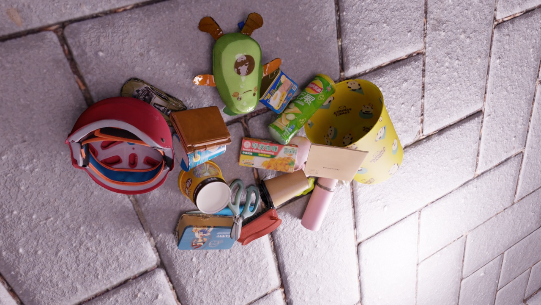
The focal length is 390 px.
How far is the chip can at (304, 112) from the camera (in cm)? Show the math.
Edges: (330, 77), (274, 138)
Actual size parallel to the image plane ≈ 22.7 cm
Apparent size = √((330 − 274)² + (138 − 77)²) = 83 px
Depth = focal length × actual size / apparent size = 390 × 22.7 / 83 = 106.7 cm
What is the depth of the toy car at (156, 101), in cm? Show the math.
Edges: (130, 78), (181, 110)
Actual size parallel to the image plane ≈ 13.9 cm
Apparent size = √((181 − 130)² + (110 − 78)²) = 60 px
Depth = focal length × actual size / apparent size = 390 × 13.9 / 60 = 90.3 cm
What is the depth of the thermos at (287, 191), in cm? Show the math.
Edges: (261, 198), (309, 183)
Actual size parallel to the image plane ≈ 14.6 cm
Apparent size = √((309 − 261)² + (198 − 183)²) = 50 px
Depth = focal length × actual size / apparent size = 390 × 14.6 / 50 = 113.9 cm
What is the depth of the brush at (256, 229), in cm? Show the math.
Edges: (238, 241), (277, 215)
Actual size parallel to the image plane ≈ 14.4 cm
Apparent size = √((277 − 238)² + (241 − 215)²) = 47 px
Depth = focal length × actual size / apparent size = 390 × 14.4 / 47 = 119.5 cm
